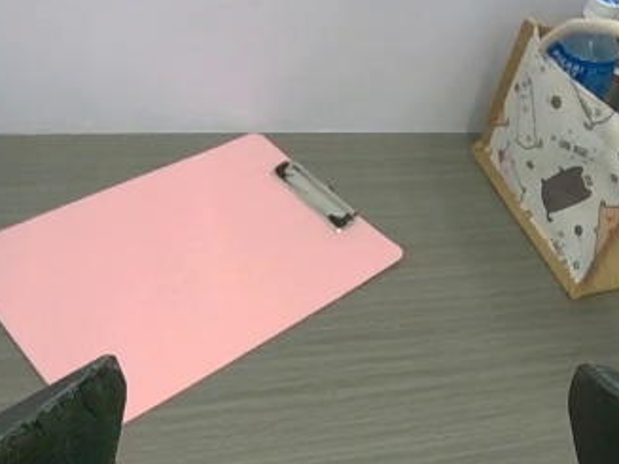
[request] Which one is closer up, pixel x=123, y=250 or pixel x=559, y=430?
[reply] pixel x=559, y=430
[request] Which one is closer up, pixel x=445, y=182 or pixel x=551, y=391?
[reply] pixel x=551, y=391
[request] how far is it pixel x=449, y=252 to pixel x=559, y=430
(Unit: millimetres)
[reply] 196
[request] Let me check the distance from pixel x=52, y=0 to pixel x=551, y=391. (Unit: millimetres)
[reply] 519
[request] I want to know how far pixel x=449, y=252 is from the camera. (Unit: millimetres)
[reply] 675
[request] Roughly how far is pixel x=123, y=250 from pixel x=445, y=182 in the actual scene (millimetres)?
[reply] 322
